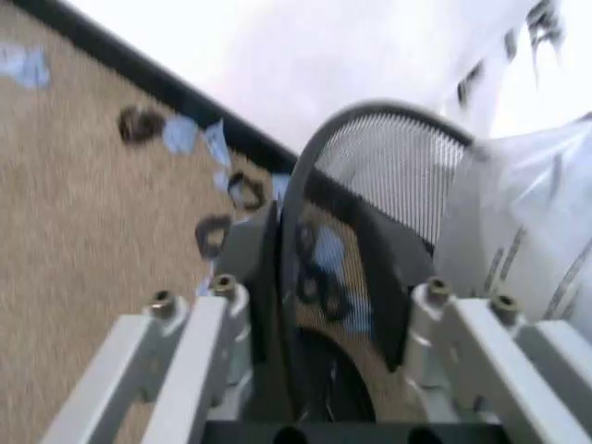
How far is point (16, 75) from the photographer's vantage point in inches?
17.01

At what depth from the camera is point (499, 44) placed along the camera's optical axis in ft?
0.96

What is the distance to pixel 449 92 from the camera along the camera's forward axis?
339 mm

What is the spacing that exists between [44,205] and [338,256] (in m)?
0.39

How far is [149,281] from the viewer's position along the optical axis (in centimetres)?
37.1

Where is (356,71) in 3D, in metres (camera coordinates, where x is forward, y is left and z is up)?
(0.374, -0.076, 0.141)

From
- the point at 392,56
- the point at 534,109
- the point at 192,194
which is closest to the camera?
the point at 534,109

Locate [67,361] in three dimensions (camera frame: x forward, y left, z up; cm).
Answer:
(30.9, 23.7, -10.8)

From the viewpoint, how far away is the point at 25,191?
368 millimetres

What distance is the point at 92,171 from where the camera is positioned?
40.8cm

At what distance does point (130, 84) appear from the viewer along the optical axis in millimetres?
491

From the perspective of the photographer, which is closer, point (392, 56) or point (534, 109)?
point (534, 109)

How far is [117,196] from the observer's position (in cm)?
40.5

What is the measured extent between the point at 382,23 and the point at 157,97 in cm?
35.8

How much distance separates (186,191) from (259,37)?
0.630 feet

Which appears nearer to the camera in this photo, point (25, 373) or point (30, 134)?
point (25, 373)

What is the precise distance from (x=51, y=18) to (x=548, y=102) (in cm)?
66.9

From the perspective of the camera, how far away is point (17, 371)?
11.54 inches

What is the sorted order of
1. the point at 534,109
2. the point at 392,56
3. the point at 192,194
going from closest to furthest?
1. the point at 534,109
2. the point at 392,56
3. the point at 192,194

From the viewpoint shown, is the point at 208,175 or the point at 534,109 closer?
the point at 534,109

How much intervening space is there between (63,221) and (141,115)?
0.555 ft

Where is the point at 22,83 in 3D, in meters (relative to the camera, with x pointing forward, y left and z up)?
(0.430, 0.393, 0.150)

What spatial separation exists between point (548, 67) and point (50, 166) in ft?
1.84
